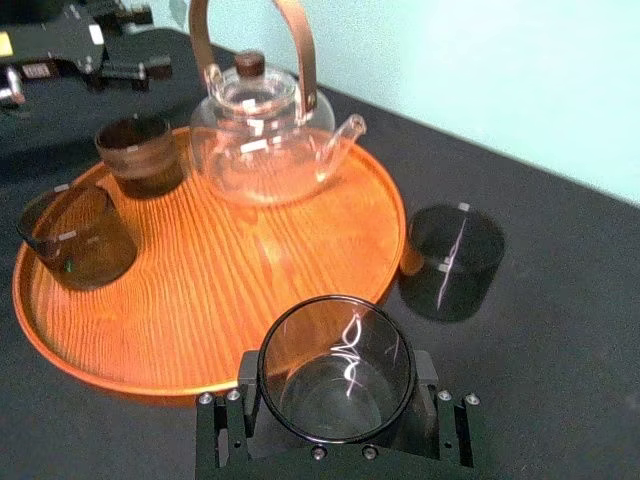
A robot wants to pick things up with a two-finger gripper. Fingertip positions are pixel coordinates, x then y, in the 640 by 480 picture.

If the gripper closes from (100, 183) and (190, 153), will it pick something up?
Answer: Yes

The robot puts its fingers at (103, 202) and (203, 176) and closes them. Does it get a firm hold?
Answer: No

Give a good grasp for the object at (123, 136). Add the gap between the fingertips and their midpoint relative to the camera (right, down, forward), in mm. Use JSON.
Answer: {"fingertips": [[96, 171], [186, 145]], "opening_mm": 90, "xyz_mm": [-181, -88, 394]}

